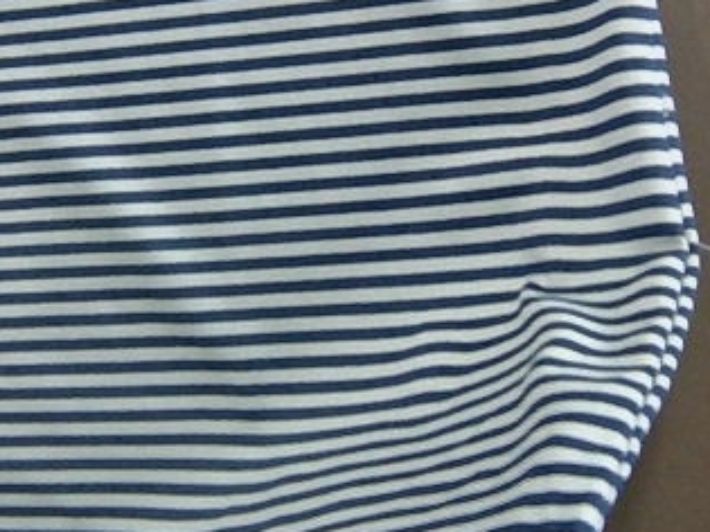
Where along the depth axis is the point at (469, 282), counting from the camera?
around 25cm
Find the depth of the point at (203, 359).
around 27cm
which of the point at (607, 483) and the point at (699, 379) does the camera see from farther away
the point at (699, 379)
